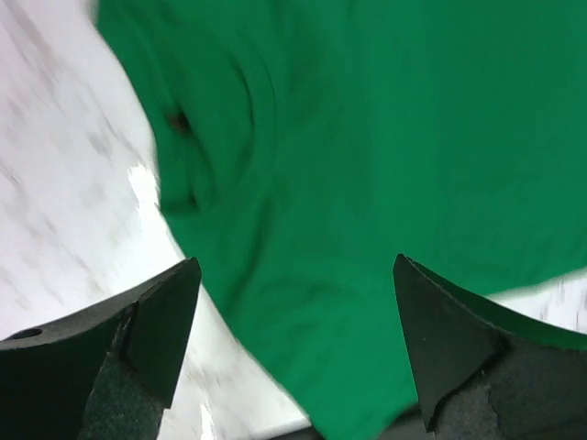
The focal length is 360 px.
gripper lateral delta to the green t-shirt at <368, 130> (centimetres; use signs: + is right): 6
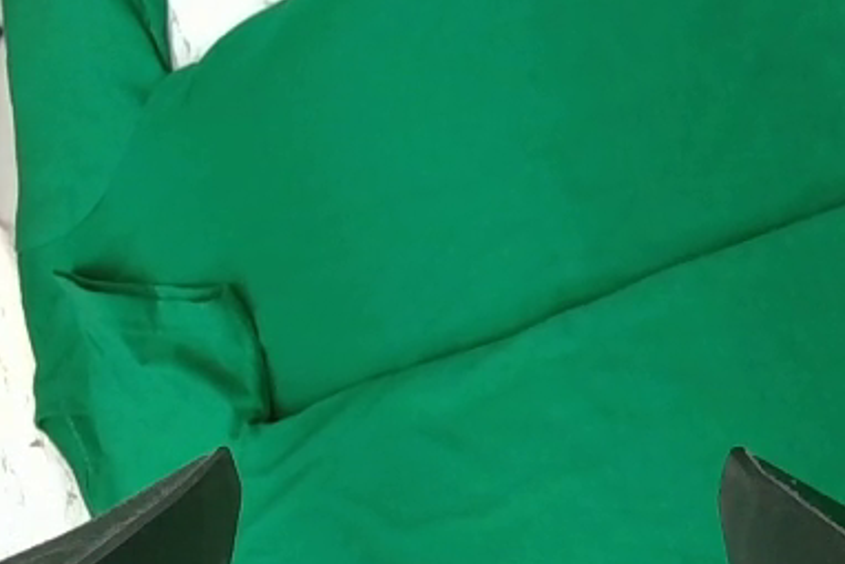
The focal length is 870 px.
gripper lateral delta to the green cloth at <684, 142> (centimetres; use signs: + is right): 7
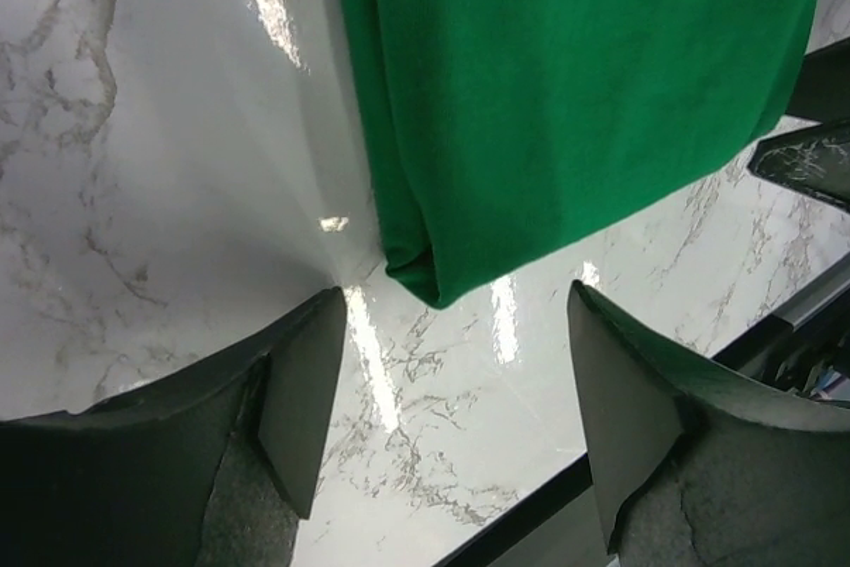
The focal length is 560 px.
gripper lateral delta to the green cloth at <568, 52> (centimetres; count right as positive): 3
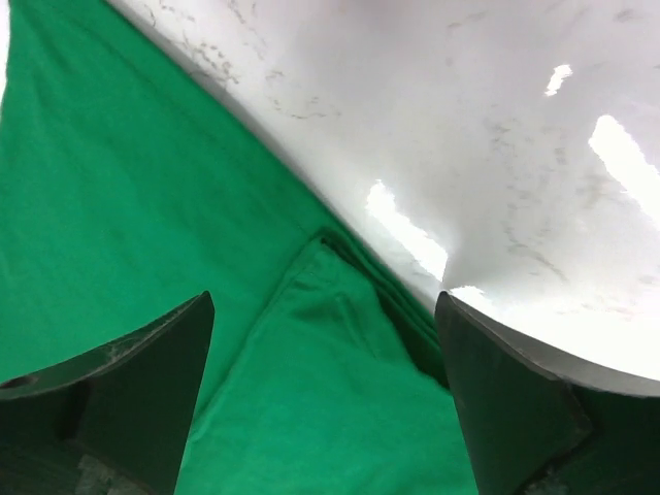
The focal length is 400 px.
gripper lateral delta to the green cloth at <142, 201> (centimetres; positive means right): -8
